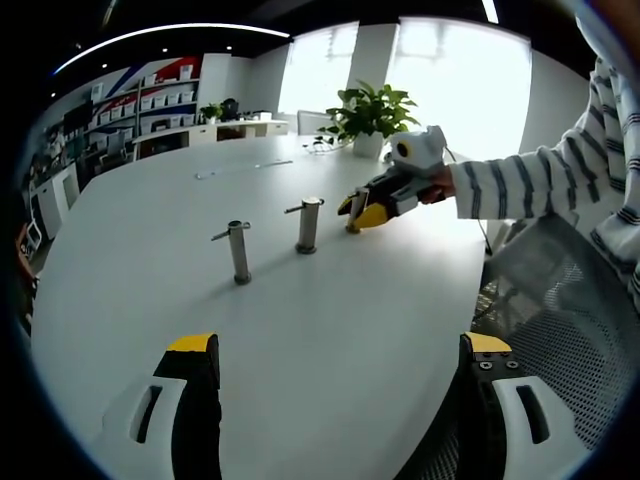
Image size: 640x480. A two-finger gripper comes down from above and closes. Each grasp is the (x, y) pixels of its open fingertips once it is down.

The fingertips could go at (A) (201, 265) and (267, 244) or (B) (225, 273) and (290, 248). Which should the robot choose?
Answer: A

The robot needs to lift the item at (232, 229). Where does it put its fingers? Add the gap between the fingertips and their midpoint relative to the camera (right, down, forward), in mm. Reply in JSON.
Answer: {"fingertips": [[219, 246], [258, 260]], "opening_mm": 46, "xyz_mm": [-90, 8, 181]}

